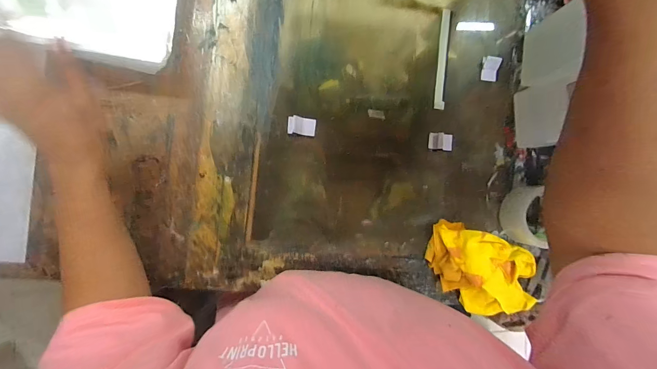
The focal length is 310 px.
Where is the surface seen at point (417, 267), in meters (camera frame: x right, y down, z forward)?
(0.146, 0.138, 0.510)

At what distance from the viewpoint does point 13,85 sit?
295mm

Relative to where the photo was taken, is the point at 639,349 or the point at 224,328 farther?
the point at 224,328

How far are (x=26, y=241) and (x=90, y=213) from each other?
0.191m

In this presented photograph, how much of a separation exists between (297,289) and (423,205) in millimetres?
253

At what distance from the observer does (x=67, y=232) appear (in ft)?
1.089

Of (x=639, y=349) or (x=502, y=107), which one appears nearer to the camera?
(x=639, y=349)

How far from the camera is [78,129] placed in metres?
0.331

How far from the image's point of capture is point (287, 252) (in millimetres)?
481

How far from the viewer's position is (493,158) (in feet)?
1.744

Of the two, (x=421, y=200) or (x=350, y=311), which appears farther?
(x=421, y=200)

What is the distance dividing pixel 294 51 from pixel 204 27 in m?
0.142

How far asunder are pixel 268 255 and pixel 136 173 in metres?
0.233

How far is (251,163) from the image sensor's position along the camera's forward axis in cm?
47.5

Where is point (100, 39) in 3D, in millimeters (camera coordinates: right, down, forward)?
(-303, -193, 399)

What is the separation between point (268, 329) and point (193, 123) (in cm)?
32.5

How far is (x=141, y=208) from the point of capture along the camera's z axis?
0.448 m

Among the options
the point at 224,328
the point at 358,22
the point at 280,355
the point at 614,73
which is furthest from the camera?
the point at 358,22

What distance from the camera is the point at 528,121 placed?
52.3 centimetres

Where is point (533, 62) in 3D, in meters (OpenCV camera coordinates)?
(0.334, -0.199, 0.513)

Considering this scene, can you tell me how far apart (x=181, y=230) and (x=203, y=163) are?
0.348ft

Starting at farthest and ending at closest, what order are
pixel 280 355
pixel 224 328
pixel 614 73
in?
pixel 224 328 > pixel 280 355 > pixel 614 73

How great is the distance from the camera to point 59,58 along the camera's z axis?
30.8 cm
